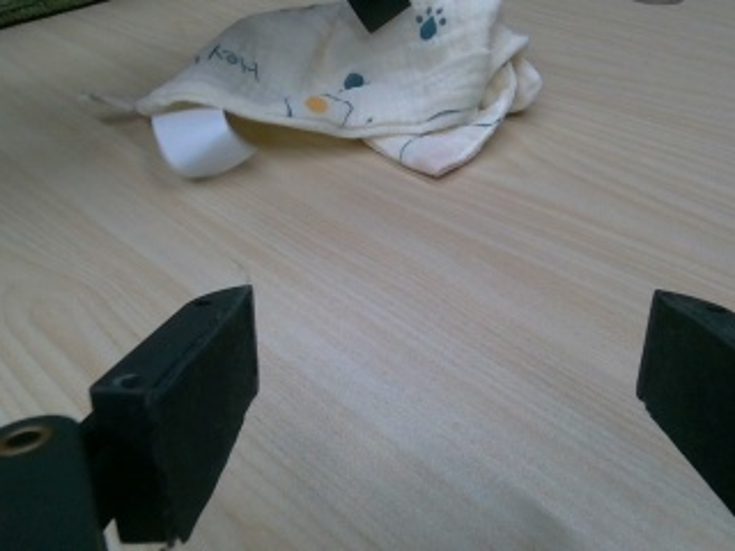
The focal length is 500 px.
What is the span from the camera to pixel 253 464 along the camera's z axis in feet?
0.432

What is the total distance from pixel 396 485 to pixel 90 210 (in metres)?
0.162

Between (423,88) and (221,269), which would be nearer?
(221,269)

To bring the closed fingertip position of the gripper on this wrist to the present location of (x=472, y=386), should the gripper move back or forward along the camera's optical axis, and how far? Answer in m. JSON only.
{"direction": "forward", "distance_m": 0.033}

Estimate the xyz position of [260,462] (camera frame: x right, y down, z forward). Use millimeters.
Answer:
(-28, 49, 132)

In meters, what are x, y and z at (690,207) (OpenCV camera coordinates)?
(0.133, -0.028, 0.196)

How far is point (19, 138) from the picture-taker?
0.243m

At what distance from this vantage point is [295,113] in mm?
212

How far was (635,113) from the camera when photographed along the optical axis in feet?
0.813

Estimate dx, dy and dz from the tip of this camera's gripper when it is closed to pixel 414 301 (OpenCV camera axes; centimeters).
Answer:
(0.0, 0.2, 5.5)

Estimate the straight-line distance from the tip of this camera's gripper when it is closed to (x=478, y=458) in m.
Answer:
0.047

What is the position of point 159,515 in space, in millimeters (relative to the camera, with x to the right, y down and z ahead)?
(-28, 32, 69)

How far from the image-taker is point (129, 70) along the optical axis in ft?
0.954

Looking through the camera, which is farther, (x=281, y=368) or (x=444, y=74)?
(x=444, y=74)

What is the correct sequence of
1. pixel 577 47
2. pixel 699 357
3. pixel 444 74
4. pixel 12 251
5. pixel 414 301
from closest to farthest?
pixel 699 357, pixel 414 301, pixel 12 251, pixel 444 74, pixel 577 47

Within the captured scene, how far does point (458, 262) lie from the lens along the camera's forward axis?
0.178m

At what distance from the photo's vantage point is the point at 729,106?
252 millimetres

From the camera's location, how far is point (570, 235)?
18.7 cm

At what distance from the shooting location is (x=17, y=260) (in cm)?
18.7

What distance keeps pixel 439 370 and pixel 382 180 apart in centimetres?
9.6

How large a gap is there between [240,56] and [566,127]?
159mm

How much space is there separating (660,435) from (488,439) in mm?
47

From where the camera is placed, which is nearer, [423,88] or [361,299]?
[361,299]

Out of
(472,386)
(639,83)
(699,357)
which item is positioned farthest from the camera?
(639,83)

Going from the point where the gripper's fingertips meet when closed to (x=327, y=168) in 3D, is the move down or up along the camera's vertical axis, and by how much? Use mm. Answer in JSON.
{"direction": "up", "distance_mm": 53}

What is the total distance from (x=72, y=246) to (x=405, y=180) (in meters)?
0.131

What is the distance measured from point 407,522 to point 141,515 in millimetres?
71
